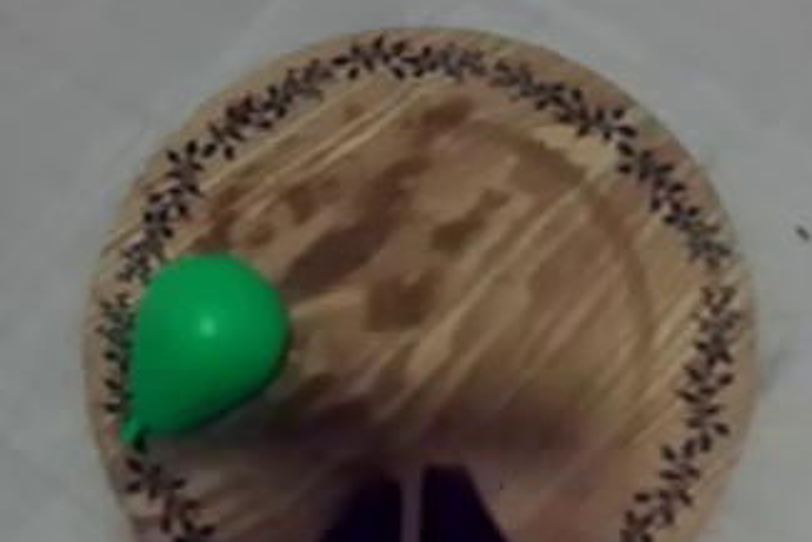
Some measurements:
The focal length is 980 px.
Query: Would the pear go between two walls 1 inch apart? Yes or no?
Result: No.
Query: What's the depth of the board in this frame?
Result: ~17.8 inches.
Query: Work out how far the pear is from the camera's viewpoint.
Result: ~15.3 inches.
